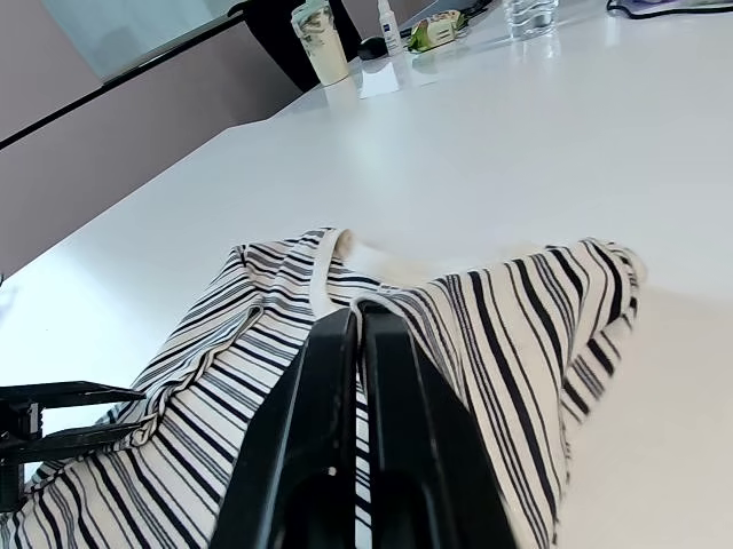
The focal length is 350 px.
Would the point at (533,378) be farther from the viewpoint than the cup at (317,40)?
No

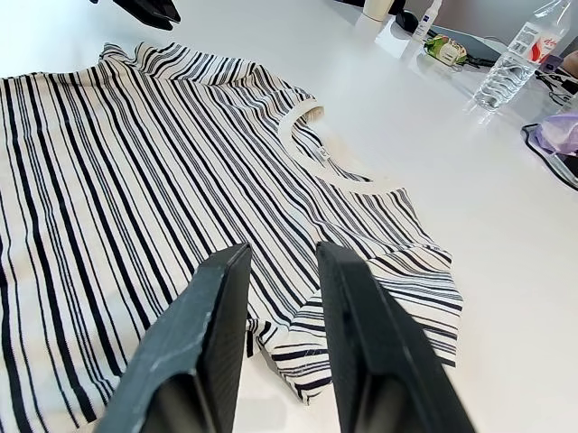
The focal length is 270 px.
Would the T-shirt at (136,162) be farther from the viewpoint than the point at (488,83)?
No

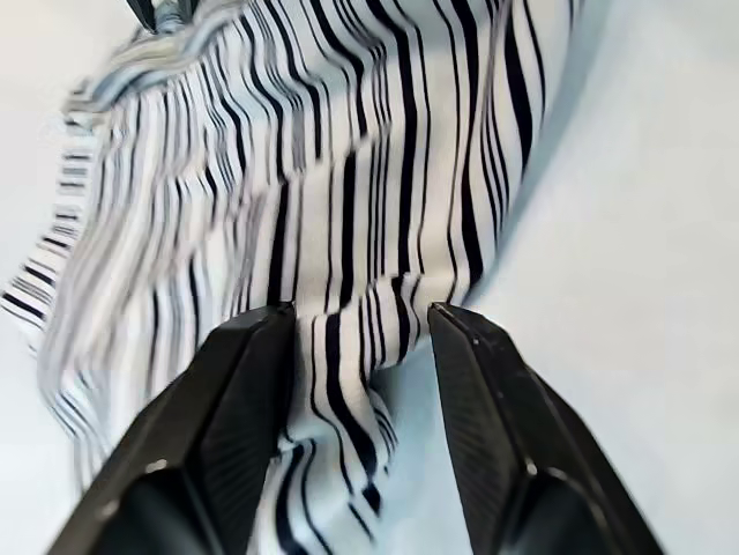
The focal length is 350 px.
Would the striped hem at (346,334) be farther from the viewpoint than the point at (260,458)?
Yes

